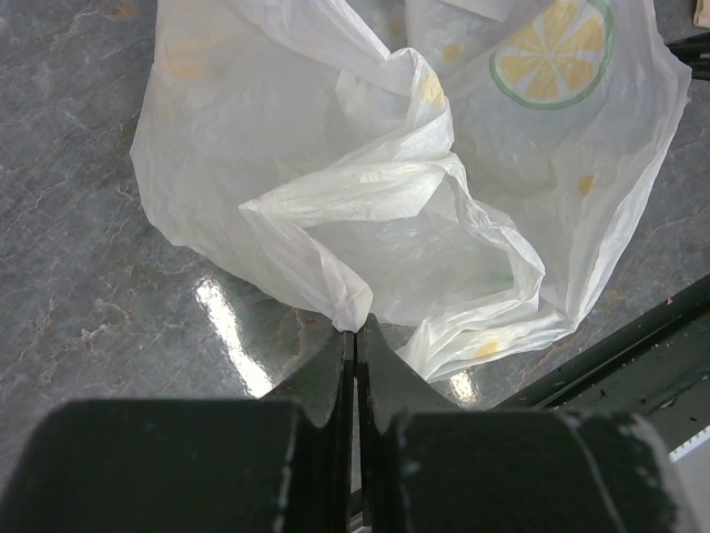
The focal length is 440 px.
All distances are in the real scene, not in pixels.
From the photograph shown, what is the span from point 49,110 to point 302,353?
10.44 inches

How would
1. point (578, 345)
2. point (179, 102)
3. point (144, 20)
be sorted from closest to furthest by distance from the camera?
point (179, 102)
point (144, 20)
point (578, 345)

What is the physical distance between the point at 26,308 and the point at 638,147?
40.7 centimetres

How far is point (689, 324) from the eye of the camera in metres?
0.463

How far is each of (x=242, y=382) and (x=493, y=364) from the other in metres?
0.228

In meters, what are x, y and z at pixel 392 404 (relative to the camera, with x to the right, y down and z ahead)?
(0.005, 0.024, 0.077)

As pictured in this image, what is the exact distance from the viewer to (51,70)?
31.6 centimetres

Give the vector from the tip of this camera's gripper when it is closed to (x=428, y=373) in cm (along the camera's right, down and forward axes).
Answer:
(2.8, 2.3, 2.2)

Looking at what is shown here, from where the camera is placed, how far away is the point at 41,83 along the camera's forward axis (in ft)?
1.034

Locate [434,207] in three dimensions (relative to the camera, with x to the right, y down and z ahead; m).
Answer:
(0.029, -0.024, 0.174)

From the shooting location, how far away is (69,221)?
0.323 metres

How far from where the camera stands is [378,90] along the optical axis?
0.614 feet

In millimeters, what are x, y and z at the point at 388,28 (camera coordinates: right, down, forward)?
(22, -193, 347)

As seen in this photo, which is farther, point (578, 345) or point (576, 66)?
point (578, 345)

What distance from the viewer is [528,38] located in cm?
24.0

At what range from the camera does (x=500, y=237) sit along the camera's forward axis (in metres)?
0.171

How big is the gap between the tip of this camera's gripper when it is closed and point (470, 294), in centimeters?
6.2

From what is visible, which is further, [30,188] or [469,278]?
[30,188]

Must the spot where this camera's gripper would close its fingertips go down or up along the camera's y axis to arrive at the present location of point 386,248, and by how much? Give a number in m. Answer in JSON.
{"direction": "up", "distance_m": 0.027}

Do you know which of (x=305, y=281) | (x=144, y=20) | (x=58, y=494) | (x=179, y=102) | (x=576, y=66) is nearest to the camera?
(x=58, y=494)

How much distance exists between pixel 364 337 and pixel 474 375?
1.027 feet

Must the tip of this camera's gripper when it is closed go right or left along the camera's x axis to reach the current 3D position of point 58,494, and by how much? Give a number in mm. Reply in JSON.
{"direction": "left", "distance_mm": 19}

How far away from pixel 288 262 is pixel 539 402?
37.8 cm

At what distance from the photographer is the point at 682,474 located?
1.529 feet

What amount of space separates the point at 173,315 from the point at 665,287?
0.482 metres

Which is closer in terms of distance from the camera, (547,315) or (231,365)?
(547,315)

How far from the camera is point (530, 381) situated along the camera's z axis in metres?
0.420
